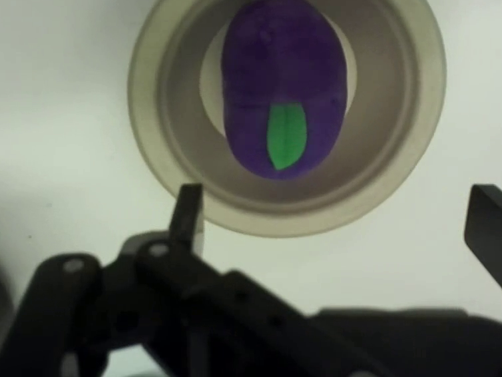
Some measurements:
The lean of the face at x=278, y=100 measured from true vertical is 76 deg.
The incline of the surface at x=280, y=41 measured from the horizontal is 42 deg.
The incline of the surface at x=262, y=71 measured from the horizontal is 34 deg.
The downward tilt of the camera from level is 62 deg.
